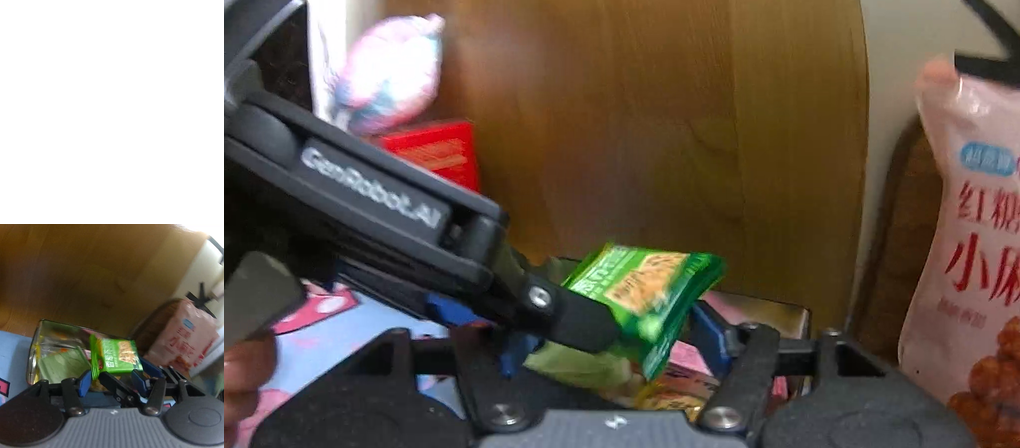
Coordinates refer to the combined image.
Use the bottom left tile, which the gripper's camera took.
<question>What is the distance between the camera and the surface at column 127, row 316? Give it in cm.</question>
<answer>29.2</answer>
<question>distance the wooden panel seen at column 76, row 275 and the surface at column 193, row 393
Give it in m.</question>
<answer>0.228</answer>
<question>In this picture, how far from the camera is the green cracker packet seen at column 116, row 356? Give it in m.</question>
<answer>0.150</answer>
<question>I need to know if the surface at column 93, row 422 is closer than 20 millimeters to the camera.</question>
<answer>No</answer>
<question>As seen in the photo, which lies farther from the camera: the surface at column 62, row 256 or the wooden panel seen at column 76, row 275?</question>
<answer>wooden panel seen at column 76, row 275</answer>
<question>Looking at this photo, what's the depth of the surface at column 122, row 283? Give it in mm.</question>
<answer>222</answer>
